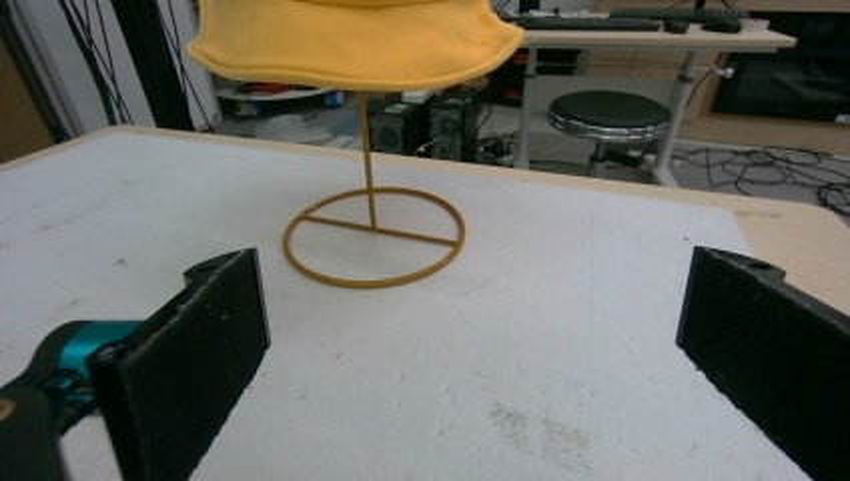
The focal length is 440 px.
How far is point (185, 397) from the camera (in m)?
0.062
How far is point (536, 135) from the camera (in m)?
2.339
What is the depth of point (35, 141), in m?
1.688
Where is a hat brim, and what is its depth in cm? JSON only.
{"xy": [349, 41], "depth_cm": 22.0}
